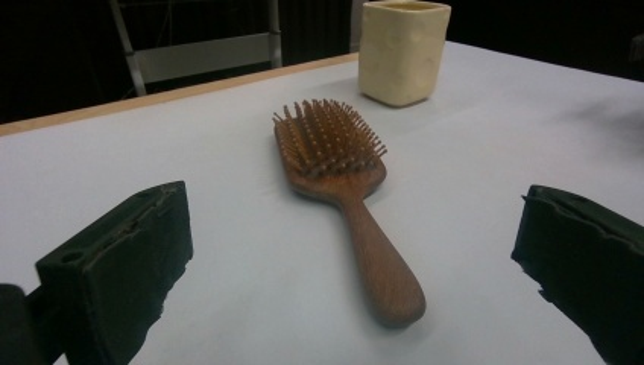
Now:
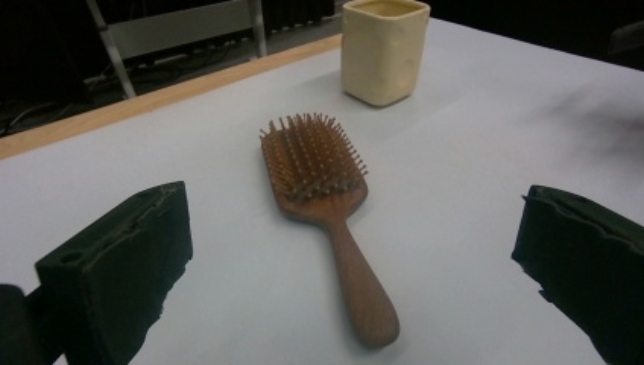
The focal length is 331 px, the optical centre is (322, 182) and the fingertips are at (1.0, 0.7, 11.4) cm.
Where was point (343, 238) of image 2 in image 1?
[359, 212]
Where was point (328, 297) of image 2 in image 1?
[342, 274]
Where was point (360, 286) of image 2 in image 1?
[379, 256]
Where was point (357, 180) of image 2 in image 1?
[375, 160]
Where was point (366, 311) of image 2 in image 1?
[386, 281]
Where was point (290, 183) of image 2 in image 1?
[303, 156]
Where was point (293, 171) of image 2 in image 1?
[307, 145]
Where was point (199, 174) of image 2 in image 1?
[208, 157]
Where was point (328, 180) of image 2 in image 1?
[344, 156]
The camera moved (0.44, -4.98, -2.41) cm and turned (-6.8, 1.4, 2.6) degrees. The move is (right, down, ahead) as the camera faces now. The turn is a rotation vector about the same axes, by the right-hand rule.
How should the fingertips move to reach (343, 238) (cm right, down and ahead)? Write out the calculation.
Same point in image 1: (359, 212)
Lens distortion: small
Corrected for the turn = (359, 212) rotated by (6.8, -1.4, -2.6) degrees = (351, 171)
Shift in y = 171 - 238 = -67 px
Pixels from centre = 171 - 182 = -11 px
Depth = (focal length * move down - pixels from centre * move ahead) / shift = (331 * (-4.98) - (-11) * (-2.41)) / (-67) = (-1648.38 - 26.51) / (-67) = -1674.89 / (-67) = 25.0 cm
Right of the camera = (x - centre x) * depth / focal length = (343 - 322) * 25.0 / 331 = 1.6 cm
Down from the camera = (y - centre y) * depth / focal length = (238 - 182) * 25.0 / 331 = 4.2 cm
Offset = (right, down, depth) - fingertips = (1.6, 4.2, 25.0) - (1.0, 0.7, 11.4) = (0.6, 3.5, 13.6) cm
Would closing now pinch that exact spot? no
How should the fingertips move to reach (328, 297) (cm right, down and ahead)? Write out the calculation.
Same point in image 1: (342, 274)
Lens distortion: small
Corrected for the turn = (342, 274) rotated by (6.8, -1.4, -2.6) degrees = (337, 232)
Shift in y = 232 - 297 = -65 px
Pixels from centre = 232 - 182 = 50 px
Depth = (focal length * move down - pixels from centre * move ahead) / shift = (331 * (-4.98) - 50 * (-2.41)) / (-65) = (-1648.38 - (-120.5)) / (-65) = -1527.88 / (-65) = 23.5 cm
Right of the camera = (x - centre x) * depth / focal length = (328 - 322) * 23.5 / 331 = 0.4 cm
Down from the camera = (y - centre y) * depth / focal length = (297 - 182) * 23.5 / 331 = 8.2 cm
Offset = (right, down, depth) - fingertips = (0.4, 8.2, 23.5) - (1.0, 0.7, 11.4) = (-0.6, 7.5, 12.1) cm
Would closing now pinch that exact spot? no
